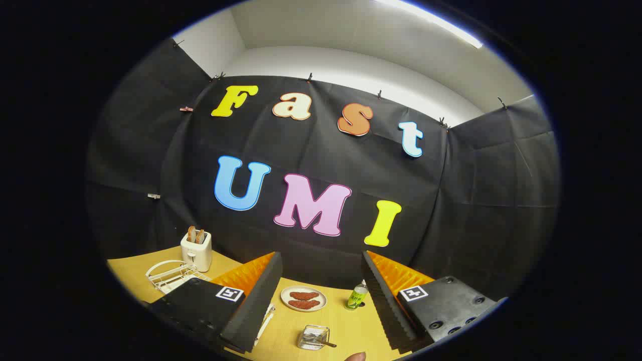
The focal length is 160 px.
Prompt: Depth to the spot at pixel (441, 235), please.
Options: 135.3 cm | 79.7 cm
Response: 79.7 cm

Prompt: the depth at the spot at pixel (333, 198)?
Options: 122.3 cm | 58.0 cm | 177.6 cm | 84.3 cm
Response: 84.3 cm

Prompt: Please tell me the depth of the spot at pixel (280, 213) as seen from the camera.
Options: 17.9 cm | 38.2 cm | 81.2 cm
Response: 81.2 cm

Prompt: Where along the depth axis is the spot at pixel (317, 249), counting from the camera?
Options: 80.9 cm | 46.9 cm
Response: 80.9 cm

